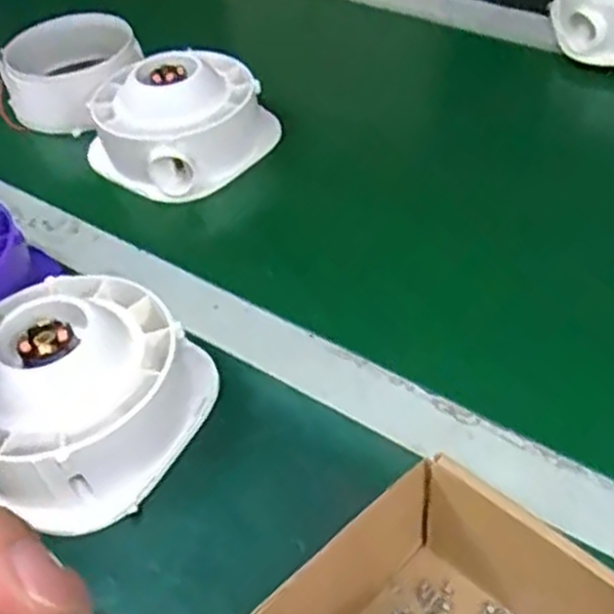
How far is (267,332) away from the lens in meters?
0.498

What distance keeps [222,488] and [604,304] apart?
0.465m

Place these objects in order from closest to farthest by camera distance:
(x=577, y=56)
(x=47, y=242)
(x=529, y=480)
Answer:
1. (x=529, y=480)
2. (x=47, y=242)
3. (x=577, y=56)

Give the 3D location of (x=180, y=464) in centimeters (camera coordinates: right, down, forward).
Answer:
(-6.8, 8.6, 43.7)

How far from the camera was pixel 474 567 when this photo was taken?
1.153 ft

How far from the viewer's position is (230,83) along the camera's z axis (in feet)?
2.053

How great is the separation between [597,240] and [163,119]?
1.349ft

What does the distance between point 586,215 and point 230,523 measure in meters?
0.483

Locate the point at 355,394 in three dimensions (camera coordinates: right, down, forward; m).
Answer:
(0.027, 0.050, 0.452)

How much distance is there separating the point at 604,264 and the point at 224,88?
1.271 feet

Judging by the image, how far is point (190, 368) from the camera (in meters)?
0.464

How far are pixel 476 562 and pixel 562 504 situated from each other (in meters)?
0.067

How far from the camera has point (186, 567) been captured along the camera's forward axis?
1.321 feet

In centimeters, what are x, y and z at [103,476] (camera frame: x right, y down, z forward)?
(-10.6, 8.8, 42.3)

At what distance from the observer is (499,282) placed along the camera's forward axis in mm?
769

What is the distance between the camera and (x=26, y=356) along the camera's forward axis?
0.423 meters

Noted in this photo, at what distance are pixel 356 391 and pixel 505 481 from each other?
9.7 centimetres

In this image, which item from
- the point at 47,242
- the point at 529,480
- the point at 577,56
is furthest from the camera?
the point at 577,56

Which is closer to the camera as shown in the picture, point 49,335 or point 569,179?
point 49,335

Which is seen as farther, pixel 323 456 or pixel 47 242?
pixel 47 242

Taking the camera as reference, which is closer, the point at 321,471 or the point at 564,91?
the point at 321,471

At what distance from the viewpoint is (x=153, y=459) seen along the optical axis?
1.426 ft

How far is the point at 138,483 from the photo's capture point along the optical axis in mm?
425
